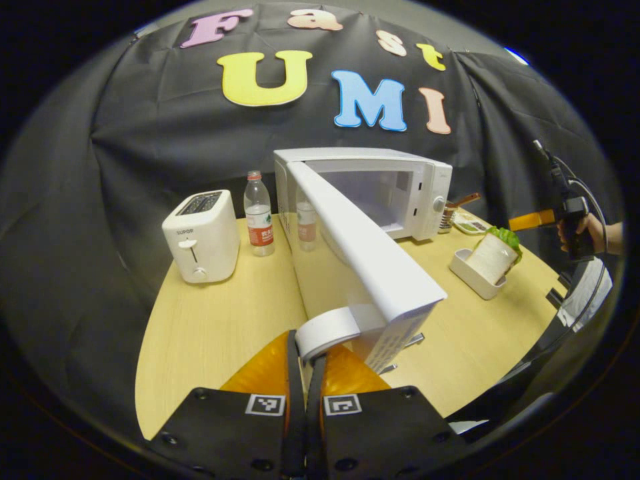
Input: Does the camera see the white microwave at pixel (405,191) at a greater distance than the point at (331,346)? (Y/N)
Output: Y
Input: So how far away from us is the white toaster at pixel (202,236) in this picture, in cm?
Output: 36.4 centimeters
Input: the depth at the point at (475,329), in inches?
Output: 12.3 inches
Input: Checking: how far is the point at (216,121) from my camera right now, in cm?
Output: 53.9 centimeters
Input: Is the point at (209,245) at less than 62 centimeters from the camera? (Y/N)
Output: Y
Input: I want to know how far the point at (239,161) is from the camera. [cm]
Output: 64.0 centimeters
